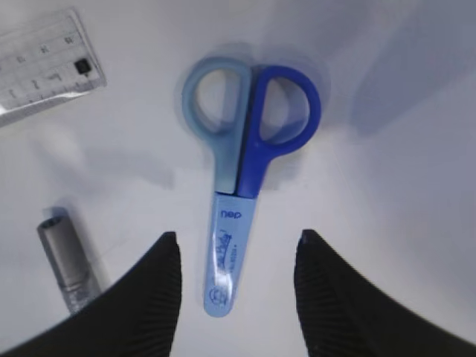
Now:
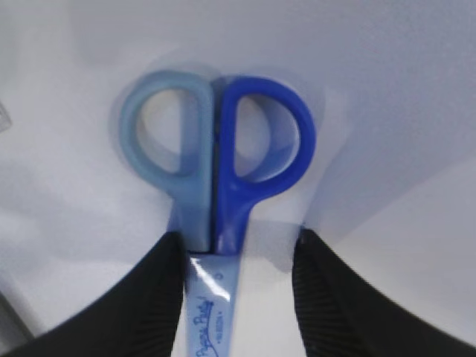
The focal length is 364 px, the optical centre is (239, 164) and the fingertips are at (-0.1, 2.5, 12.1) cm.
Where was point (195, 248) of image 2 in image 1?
[224, 190]
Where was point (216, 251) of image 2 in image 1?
[238, 193]
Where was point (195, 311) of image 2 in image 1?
[217, 241]
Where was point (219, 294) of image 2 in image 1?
[236, 230]
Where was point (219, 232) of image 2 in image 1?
[243, 179]
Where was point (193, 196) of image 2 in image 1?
[227, 150]
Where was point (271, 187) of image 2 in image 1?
[284, 148]
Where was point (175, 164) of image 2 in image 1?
[217, 126]
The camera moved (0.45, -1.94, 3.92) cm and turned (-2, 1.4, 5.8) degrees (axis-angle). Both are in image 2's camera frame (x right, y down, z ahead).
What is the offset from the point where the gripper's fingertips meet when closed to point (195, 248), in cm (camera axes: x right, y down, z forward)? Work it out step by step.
Same point in image 1: (224, 190)
Lens distortion: small
Corrected for the turn = (224, 190) rotated by (2, -1.4, -5.8) degrees = (217, 179)
Shift in y = 179 − 248 = -69 px
Pixels from centre = 179 − 164 = 15 px
Depth = (focal length × move down − pixels from centre × move ahead) ÷ shift = (364 × (-1.94) − 15 × 3.92) ÷ (-69) = (-706.16 − 58.8) ÷ (-69) = -764.96 ÷ (-69) = 11.1 cm
Right of the camera = (x − centre x) × depth ÷ focal length = (195 − 239) × 11.1 ÷ 364 = -1.3 cm
Down from the camera = (y − centre y) × depth ÷ focal length = (248 − 164) × 11.1 ÷ 364 = 2.6 cm
From the fingertips = (right, down, depth) − fingertips = (-1.3, 2.6, 11.1) − (-0.1, 2.5, 12.1) = (-1.2, 0.1, -1.0) cm
Is that point where the fingertips would close? yes
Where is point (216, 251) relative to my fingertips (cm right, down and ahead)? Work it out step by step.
Same point in image 1: (238, 193)
Lens distortion: small
Corrected for the turn = (238, 193) rotated by (2, -1.4, -5.8) degrees = (231, 181)
Shift in y = 181 − 251 = -70 px
Pixels from centre = 181 − 164 = 17 px
Depth = (focal length × move down − pixels from centre × move ahead) ÷ shift = (364 × (-1.94) − 17 × 3.92) ÷ (-70) = (-706.16 − 66.64) ÷ (-70) = -772.8 ÷ (-70) = 11.0 cm
Right of the camera = (x − centre x) × depth ÷ focal length = (216 − 239) × 11.0 ÷ 364 = -0.7 cm
Down from the camera = (y − centre y) × depth ÷ focal length = (251 − 164) × 11.0 ÷ 364 = 2.6 cm
From the fingertips = (right, down, depth) − fingertips = (-0.7, 2.6, 11.0) − (-0.1, 2.5, 12.1) = (-0.6, 0.1, -1.1) cm
Is that point where the fingertips would close? yes
